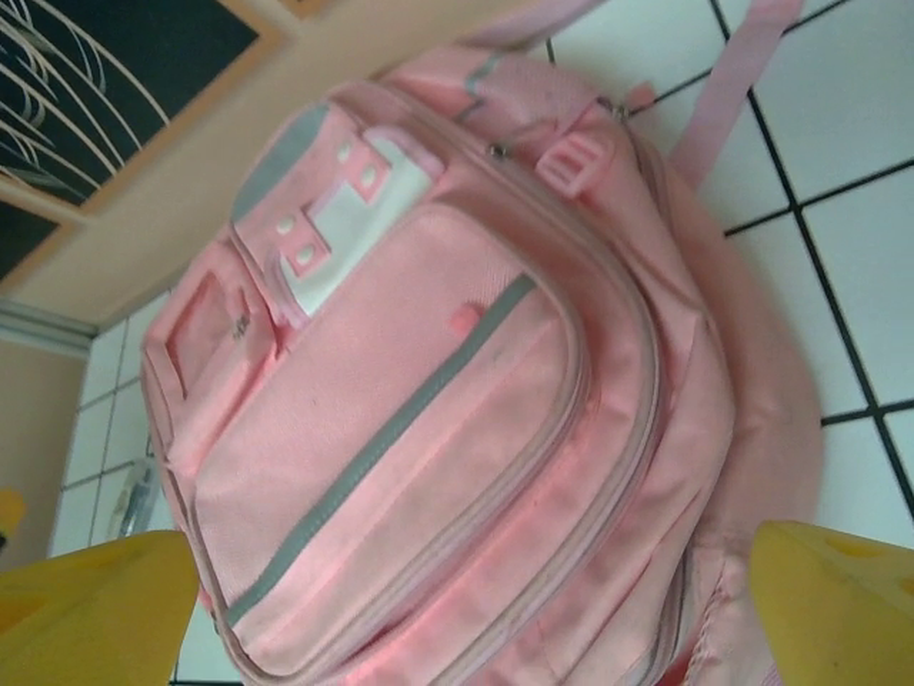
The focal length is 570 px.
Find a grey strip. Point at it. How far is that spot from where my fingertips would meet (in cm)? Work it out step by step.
Where the fingertips would meet: at (469, 557), depth ≈ 9.3 cm
Grey strip: at (386, 429), depth ≈ 24.8 cm
Ahead = object depth − fingertip depth = 24.8 − 9.3 = 15.5 cm
Right of the fingertips ≈ -3.3 cm
Down from the fingertips ≈ 0.1 cm
Straight-line distance = √(ahead² + right² + down²) = √(15.5² + (-3.3)² + 0.1²) = 15.8 cm
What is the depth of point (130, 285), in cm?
70.8
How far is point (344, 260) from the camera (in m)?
0.306
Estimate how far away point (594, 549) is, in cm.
20.7
